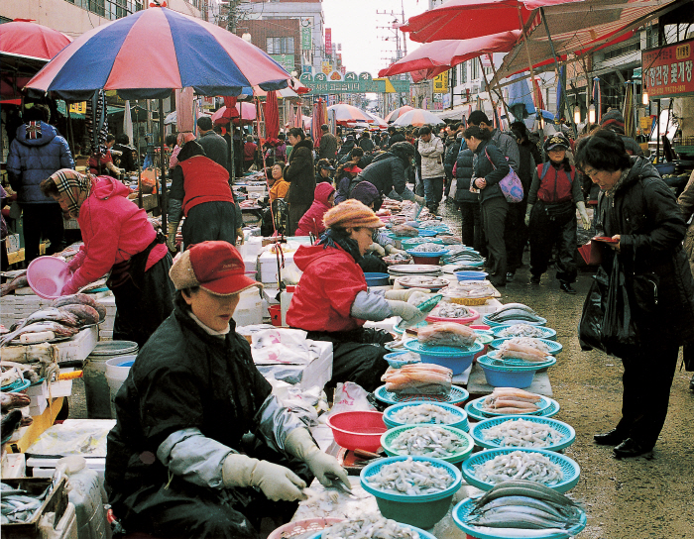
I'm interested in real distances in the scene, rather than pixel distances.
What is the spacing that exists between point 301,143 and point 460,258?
515 centimetres

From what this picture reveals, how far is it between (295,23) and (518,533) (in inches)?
2839

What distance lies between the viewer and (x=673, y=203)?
4.08m

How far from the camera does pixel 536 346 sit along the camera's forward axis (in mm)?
4008

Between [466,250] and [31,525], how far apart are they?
18.7 ft

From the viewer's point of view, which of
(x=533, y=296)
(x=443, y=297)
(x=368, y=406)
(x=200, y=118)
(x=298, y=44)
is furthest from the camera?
(x=298, y=44)

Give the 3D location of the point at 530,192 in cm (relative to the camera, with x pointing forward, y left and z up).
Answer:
(938, -258, 108)

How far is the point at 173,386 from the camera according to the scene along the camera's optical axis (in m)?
2.54

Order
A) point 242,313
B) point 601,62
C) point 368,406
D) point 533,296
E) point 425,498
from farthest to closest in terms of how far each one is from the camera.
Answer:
1. point 601,62
2. point 533,296
3. point 242,313
4. point 368,406
5. point 425,498

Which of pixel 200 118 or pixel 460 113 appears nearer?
pixel 200 118

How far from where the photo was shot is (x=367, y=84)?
42688 millimetres

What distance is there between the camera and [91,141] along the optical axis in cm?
1452

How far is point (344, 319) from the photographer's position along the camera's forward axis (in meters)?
4.64

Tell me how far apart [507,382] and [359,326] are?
128 centimetres

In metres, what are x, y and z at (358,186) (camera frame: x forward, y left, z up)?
(8.63, -0.15, 1.07)

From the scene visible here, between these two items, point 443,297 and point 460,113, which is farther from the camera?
point 460,113

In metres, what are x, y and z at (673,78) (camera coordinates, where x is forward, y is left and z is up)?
(11.30, -5.52, 3.22)

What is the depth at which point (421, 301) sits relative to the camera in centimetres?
464

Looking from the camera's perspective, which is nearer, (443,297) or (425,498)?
(425,498)

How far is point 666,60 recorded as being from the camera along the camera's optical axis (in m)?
11.5

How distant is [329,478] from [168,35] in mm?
4052

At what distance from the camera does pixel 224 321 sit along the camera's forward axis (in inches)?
107

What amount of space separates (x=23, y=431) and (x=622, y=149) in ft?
12.5
